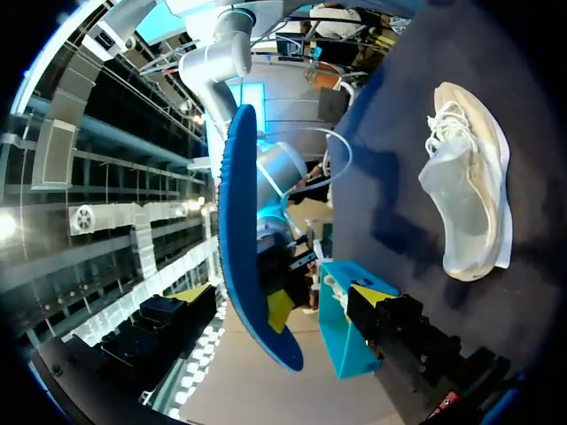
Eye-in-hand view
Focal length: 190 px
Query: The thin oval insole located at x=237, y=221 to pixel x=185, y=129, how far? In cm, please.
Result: 761.8
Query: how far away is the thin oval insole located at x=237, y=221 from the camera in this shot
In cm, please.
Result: 11.3
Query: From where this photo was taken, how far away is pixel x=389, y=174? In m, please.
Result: 0.447
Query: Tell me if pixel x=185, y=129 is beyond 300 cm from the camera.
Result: yes
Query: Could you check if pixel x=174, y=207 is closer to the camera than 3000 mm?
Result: no
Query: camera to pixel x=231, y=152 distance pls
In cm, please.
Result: 10.5
